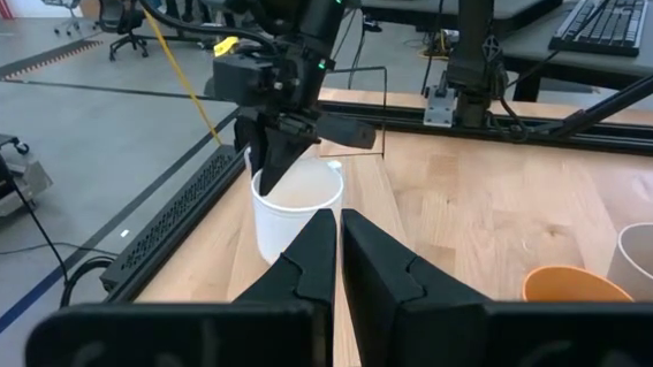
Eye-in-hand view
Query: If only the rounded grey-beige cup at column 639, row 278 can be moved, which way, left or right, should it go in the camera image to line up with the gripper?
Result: left
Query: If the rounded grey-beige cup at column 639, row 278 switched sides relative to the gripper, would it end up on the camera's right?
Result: no
